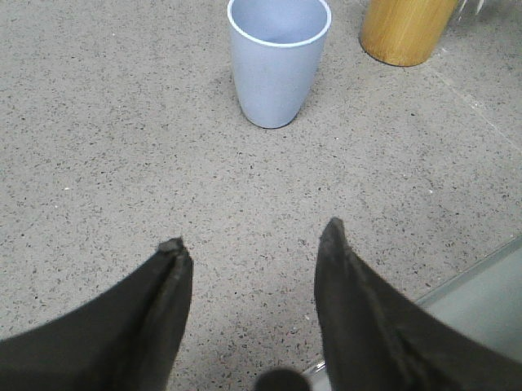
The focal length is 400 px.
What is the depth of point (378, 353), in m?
0.079
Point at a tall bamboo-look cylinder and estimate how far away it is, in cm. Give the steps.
Position in the image: (401, 32)
Opposite edges: (361, 32), (441, 32)
Apparent size = 441 - 361 = 80 px
Real size ~ 8.1 cm
Depth = focal length * real size / apparent size = 400 * 8.1 / 80 = 40.5 cm
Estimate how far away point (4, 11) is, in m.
0.454
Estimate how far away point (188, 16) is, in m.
0.466
